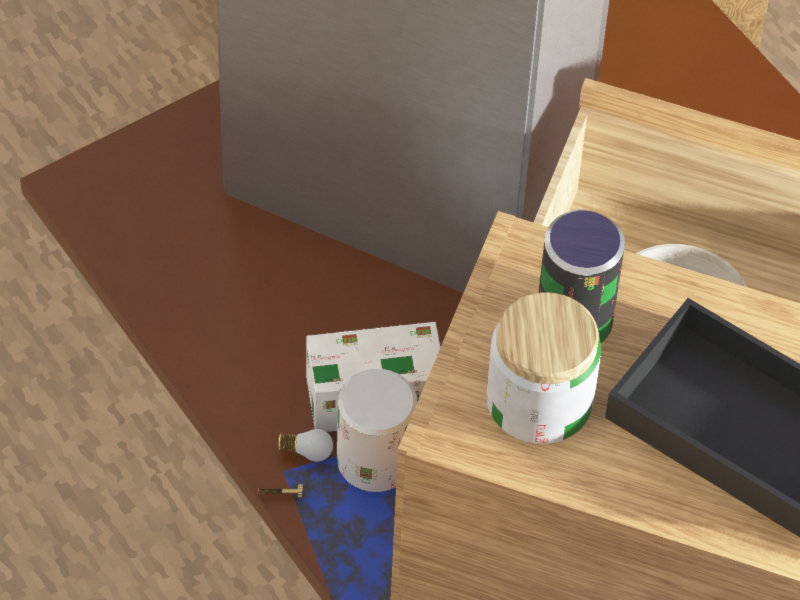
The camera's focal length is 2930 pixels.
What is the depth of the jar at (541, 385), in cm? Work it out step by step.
True span: about 12.8 cm
Edges: (536, 443), (551, 293)
Span in pixels = sqrt((551 - 536)^2 + (443 - 293)^2) = 151 px
Depth = focal length * true span / span in pixels = 2930 * 12.8 / 151 = 248.4 cm
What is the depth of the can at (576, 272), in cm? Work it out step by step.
True span: about 6.5 cm
Edges: (541, 267), (619, 279)
Span in pixels = sqrt((619 - 541)^2 + (279 - 267)^2) = 79 px
Depth = focal length * true span / span in pixels = 2930 * 6.5 / 79 = 241.1 cm
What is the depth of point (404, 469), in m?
2.446
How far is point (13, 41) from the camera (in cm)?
428.9
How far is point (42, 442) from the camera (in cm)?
390.2
